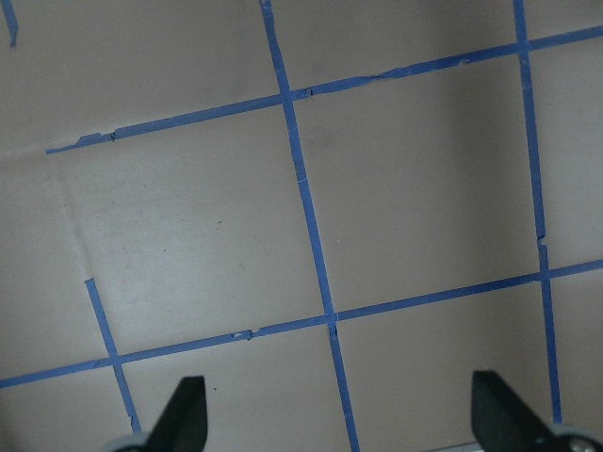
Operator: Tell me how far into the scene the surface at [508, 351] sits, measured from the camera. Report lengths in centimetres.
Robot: 49.5
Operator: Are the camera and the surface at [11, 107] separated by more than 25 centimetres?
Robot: yes
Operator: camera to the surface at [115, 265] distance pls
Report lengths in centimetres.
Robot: 46.9
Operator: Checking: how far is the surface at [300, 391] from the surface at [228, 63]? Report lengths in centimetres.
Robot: 36.3
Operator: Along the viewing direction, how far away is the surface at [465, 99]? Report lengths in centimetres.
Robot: 43.8
